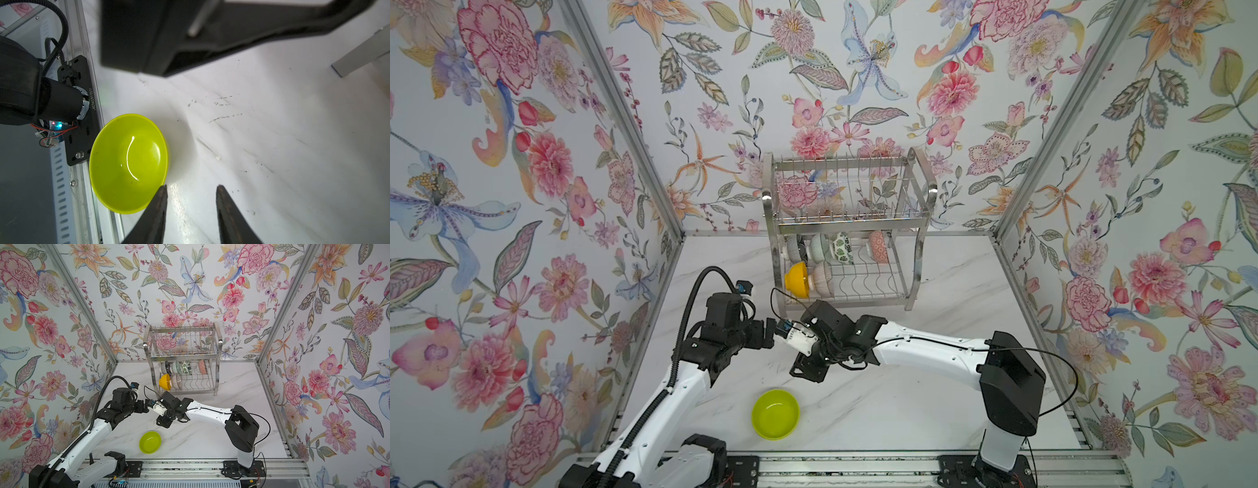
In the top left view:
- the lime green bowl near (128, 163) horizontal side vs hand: Left
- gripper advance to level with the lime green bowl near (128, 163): 103 millimeters
